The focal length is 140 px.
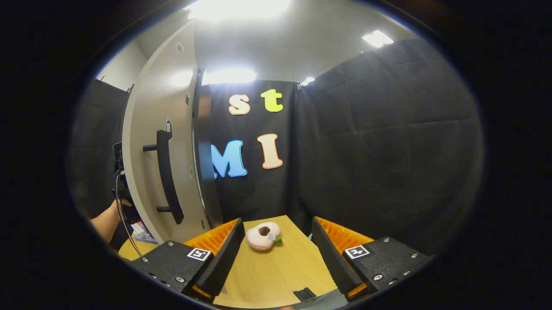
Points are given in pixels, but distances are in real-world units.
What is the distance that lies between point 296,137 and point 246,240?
87.0 cm

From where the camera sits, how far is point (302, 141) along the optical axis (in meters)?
0.992

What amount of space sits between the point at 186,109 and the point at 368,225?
0.930 metres

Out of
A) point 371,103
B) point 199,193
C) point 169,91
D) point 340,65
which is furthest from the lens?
point 340,65

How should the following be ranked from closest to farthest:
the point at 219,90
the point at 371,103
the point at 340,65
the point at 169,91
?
the point at 169,91, the point at 371,103, the point at 340,65, the point at 219,90

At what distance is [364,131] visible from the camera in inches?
22.79

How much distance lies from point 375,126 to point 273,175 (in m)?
0.758

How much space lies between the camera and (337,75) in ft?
2.265

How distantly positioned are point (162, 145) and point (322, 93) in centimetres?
96.5

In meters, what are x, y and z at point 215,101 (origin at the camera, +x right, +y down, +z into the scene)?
(-0.491, -0.517, 0.951)

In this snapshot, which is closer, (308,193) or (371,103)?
(371,103)

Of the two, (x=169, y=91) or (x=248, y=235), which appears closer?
(x=169, y=91)

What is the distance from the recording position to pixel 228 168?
0.934m

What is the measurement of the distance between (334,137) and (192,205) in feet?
2.550

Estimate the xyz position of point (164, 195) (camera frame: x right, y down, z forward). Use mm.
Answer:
(-172, 65, 150)

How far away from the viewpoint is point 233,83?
39.49 inches

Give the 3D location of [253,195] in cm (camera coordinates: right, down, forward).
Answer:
(-17.0, 31.0, 95.8)

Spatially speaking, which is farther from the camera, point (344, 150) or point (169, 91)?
point (344, 150)

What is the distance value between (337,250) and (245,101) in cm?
115.6

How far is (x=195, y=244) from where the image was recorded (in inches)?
3.02

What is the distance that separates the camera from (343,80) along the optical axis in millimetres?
657

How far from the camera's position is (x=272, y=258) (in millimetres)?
462

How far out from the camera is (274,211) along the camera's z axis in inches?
38.72
